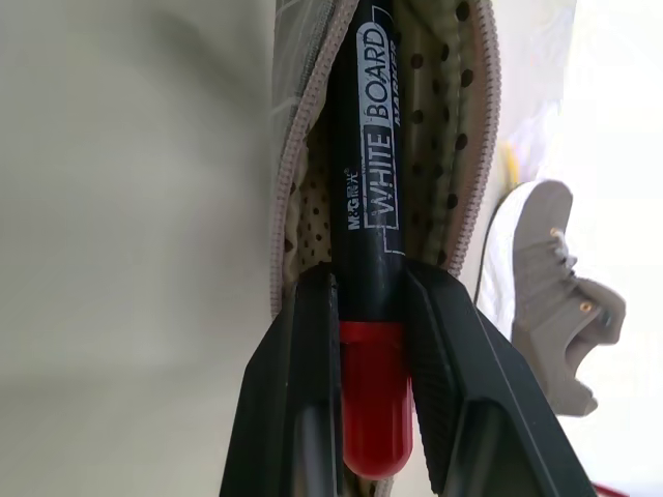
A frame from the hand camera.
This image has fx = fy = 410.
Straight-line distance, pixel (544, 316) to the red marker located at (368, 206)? 353 mm
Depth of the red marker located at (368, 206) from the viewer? 90 mm
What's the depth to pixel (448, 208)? 102 mm
